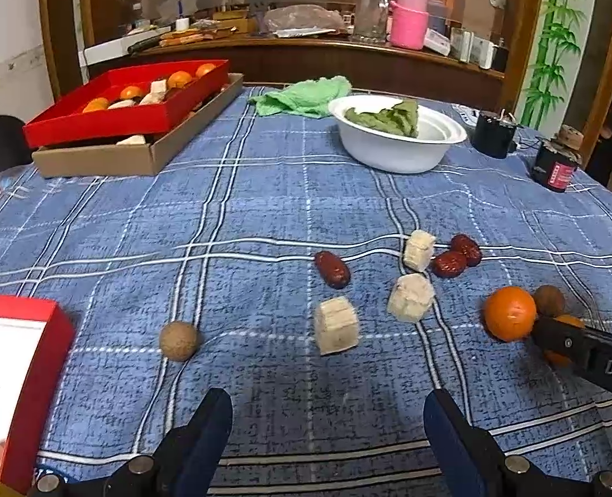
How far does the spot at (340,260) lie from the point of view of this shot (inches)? 8.9 in
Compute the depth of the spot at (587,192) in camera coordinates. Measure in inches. 14.6 in
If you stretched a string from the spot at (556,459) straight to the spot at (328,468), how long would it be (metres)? 0.131 m
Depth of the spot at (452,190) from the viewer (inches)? 13.1 in
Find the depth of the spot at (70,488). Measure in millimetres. 56 mm
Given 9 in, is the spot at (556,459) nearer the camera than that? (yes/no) yes
